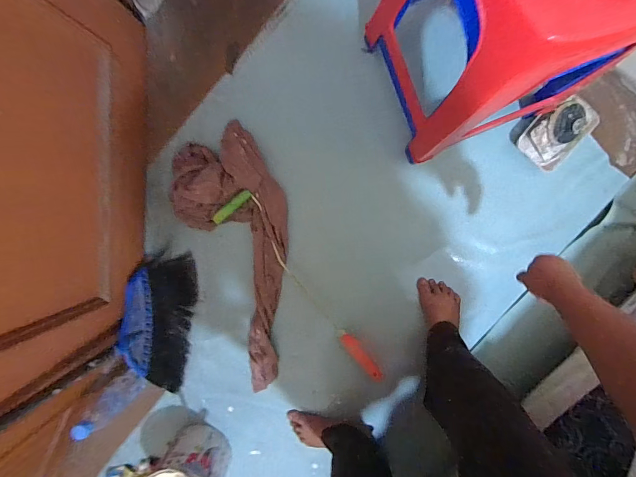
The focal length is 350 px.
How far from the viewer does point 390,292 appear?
972 mm

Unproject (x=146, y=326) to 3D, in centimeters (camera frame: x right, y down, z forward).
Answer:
(-43.2, 22.2, 87.9)

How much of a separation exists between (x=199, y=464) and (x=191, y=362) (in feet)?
0.800

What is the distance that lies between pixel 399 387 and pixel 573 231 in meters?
0.610

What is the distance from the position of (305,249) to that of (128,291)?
0.444 m

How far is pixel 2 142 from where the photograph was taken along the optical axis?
0.518m

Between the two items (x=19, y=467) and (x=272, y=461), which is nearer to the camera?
(x=19, y=467)

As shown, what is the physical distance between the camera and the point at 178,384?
963 mm

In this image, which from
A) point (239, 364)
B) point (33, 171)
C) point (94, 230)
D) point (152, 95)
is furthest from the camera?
point (239, 364)

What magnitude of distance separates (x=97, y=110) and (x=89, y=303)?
40.3cm

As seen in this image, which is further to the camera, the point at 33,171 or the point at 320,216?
the point at 320,216

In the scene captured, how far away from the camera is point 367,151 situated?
3.093 feet

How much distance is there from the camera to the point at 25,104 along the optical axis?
1.865 feet

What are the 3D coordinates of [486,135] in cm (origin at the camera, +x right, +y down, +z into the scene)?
(41.2, -25.1, 85.4)

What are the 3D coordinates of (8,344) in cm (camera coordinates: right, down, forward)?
(-50.2, 17.2, 56.8)

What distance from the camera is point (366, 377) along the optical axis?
3.081 feet

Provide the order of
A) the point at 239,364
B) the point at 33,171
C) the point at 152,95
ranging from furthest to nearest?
the point at 239,364
the point at 152,95
the point at 33,171

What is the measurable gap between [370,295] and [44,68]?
84.4 centimetres

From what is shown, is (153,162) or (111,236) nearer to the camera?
(111,236)

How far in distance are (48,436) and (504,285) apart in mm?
1138

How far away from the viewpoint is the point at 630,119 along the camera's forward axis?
0.866m

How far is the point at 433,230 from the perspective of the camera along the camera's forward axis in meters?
0.931

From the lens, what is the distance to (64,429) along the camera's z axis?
2.693ft
